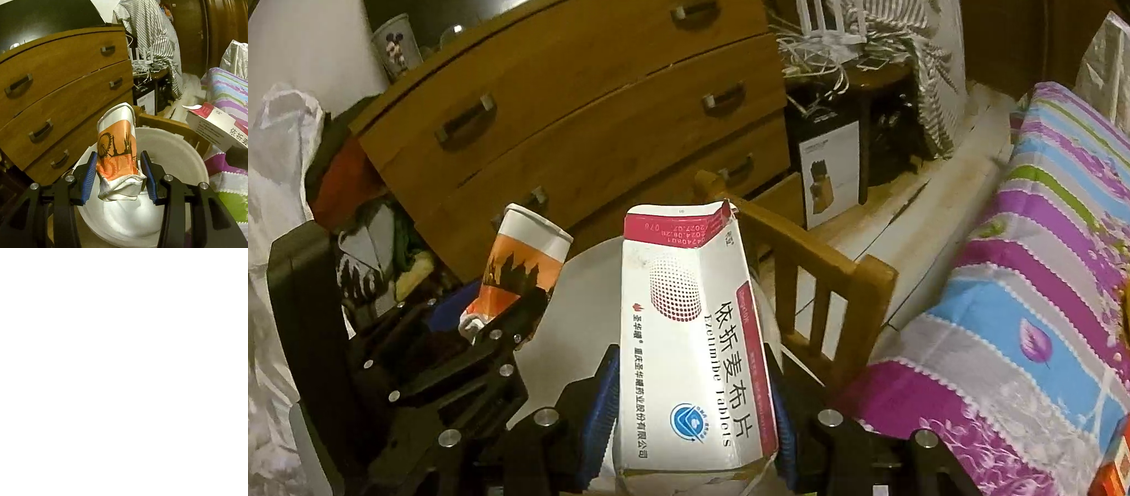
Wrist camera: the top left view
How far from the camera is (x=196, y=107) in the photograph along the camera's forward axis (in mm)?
131

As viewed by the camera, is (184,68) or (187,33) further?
(184,68)

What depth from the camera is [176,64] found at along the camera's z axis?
1162 mm

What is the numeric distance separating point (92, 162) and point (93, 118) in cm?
50.6

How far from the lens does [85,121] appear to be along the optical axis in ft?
1.782

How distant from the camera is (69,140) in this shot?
0.498m

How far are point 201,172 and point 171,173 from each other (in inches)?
4.18

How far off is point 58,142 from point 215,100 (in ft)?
2.408

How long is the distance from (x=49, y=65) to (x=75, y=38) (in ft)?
0.491

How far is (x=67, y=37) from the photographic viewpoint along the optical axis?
0.334 m

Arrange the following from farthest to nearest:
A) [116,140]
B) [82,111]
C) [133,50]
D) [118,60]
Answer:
[133,50]
[118,60]
[82,111]
[116,140]

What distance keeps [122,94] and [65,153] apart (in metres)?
0.456

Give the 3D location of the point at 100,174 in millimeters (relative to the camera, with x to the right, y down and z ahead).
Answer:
(-17, 39, 87)

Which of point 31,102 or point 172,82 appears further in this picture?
point 172,82

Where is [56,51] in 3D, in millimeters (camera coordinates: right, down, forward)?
(-232, -256, 325)

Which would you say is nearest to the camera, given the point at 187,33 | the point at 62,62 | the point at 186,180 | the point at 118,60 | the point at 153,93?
the point at 186,180

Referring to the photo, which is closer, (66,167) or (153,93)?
(66,167)

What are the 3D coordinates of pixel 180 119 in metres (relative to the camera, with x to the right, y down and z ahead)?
(0.539, -0.044, 1.095)

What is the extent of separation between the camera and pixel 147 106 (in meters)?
0.965

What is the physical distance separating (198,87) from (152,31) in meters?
1.185

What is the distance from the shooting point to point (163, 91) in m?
1.076

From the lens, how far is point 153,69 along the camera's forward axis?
102.1cm

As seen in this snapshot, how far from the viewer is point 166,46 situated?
995mm
